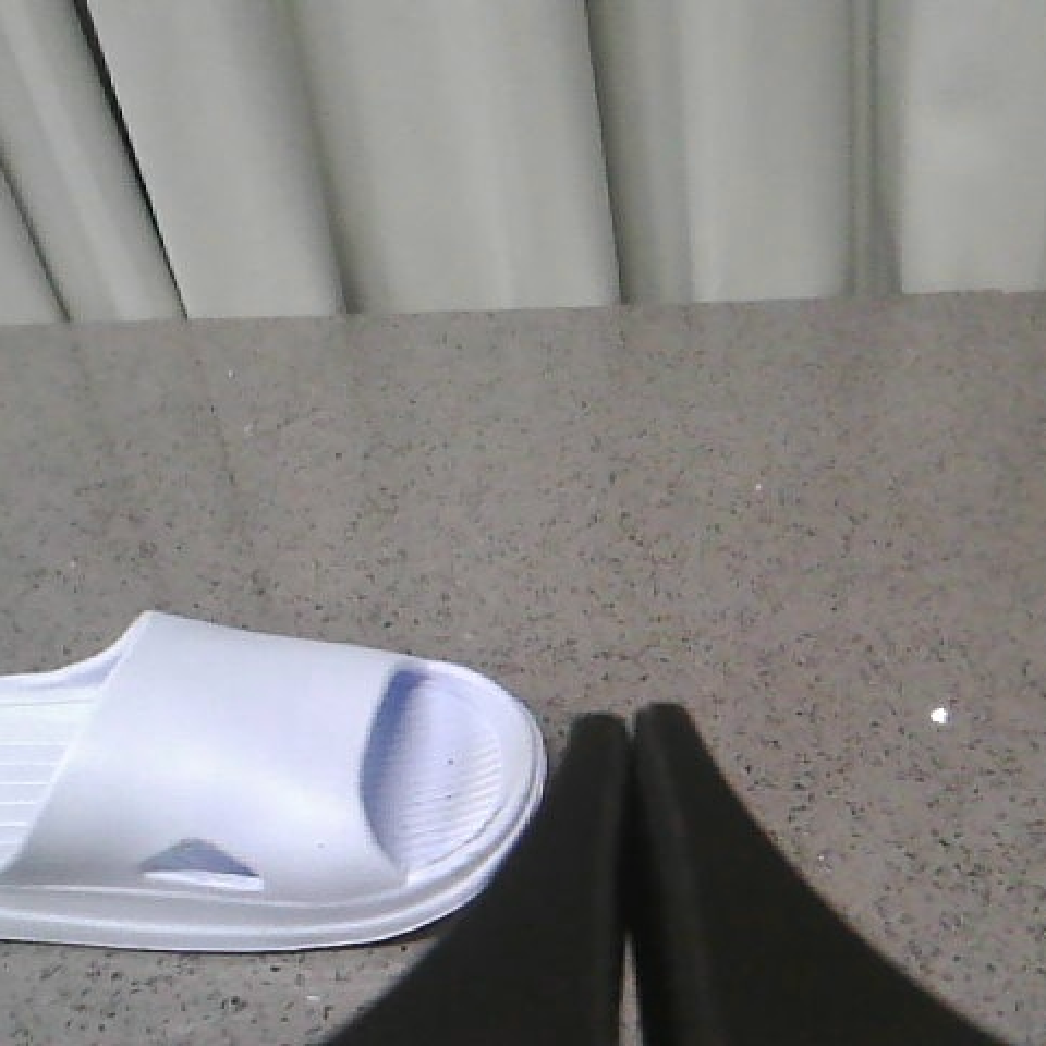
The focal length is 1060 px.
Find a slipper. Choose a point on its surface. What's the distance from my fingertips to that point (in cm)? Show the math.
Where the fingertips would meet: at (639, 790), depth ~ 11.7 cm
Slipper: at (201, 785), depth ~ 28.4 cm
Ahead = object depth - fingertip depth = 28.4 - 11.7 = 16.7 cm
Right of the fingertips ~ -11.5 cm
Down from the fingertips ~ 4.3 cm
Distance = sqrt(ahead**2 + right**2 + down**2) = sqrt(16.7**2 + (-11.5)**2 + 4.3**2) = 20.7 cm
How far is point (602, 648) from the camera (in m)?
0.389
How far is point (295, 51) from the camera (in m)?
0.578
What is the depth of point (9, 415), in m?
0.556
